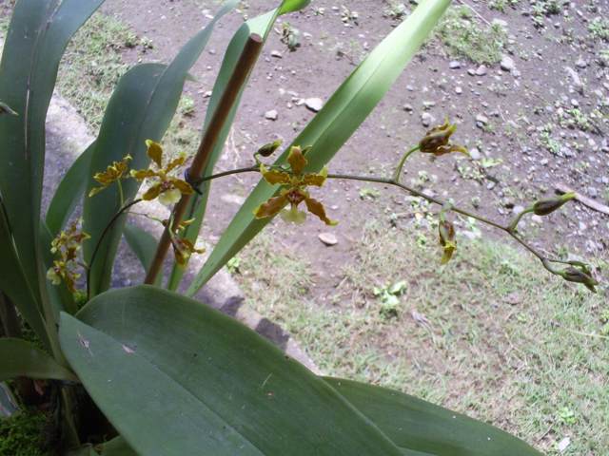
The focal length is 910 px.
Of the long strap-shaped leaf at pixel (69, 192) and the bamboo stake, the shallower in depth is the bamboo stake.
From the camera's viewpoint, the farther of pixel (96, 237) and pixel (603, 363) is pixel (603, 363).
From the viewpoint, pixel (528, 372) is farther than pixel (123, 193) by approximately 435 mm.
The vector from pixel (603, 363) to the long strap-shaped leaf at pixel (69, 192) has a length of 763 mm.
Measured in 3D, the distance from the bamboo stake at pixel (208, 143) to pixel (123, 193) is 151 mm.
